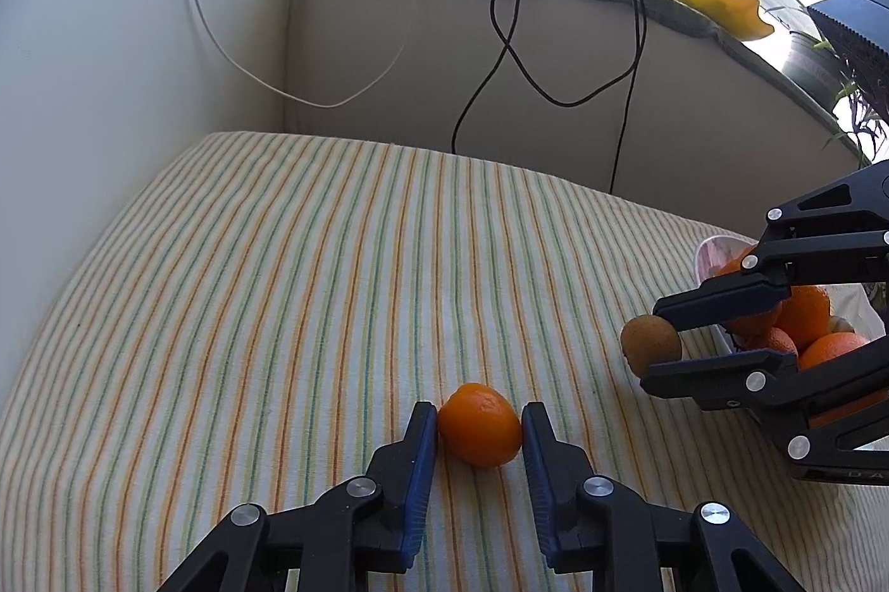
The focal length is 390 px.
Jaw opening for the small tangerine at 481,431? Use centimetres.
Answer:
2.8 centimetres
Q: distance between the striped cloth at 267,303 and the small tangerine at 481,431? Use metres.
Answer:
0.097 metres
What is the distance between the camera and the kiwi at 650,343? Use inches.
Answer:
5.5 inches
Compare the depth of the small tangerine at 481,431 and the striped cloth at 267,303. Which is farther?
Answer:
the striped cloth
